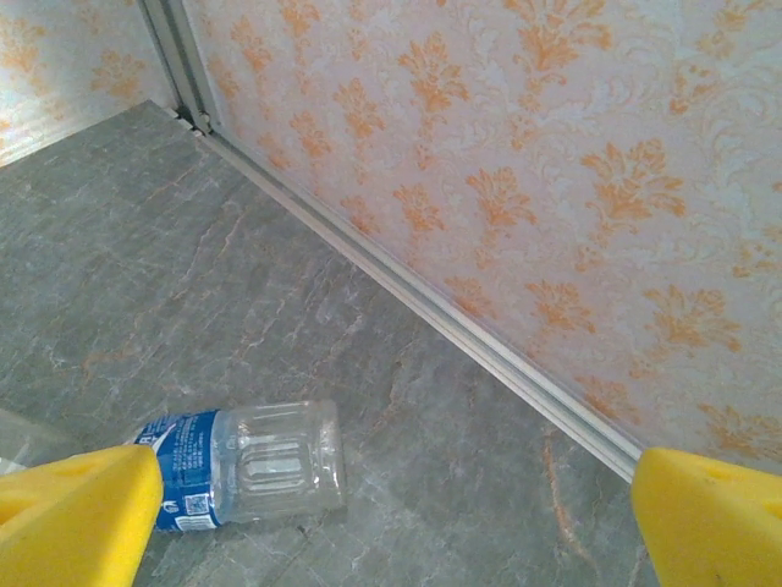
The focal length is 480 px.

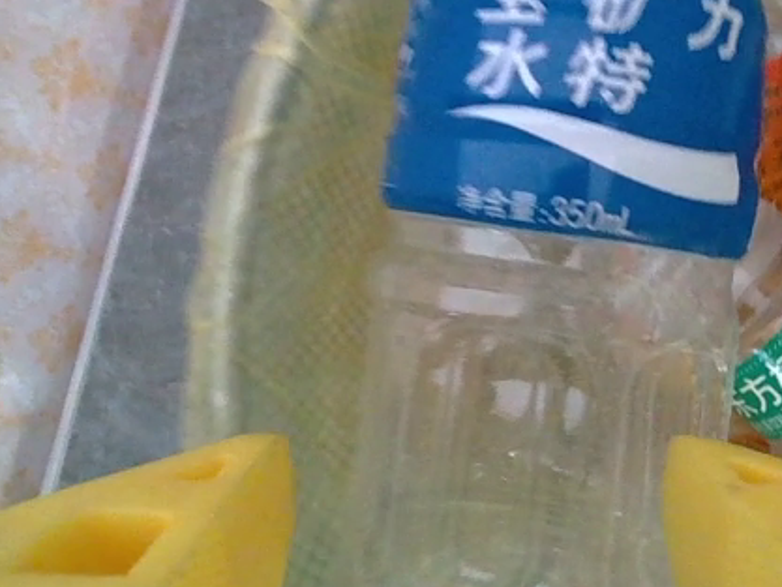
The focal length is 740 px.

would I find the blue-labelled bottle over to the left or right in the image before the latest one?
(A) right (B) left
(B)

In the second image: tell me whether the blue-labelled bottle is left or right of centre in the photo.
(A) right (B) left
(A)

